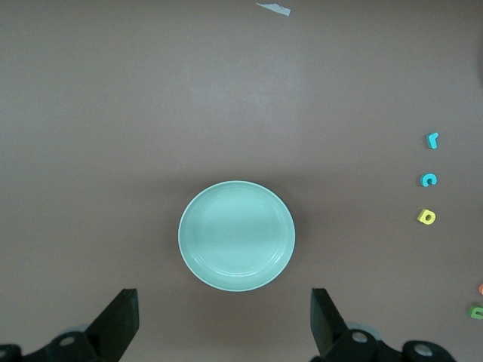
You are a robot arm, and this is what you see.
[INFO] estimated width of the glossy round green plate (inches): 8
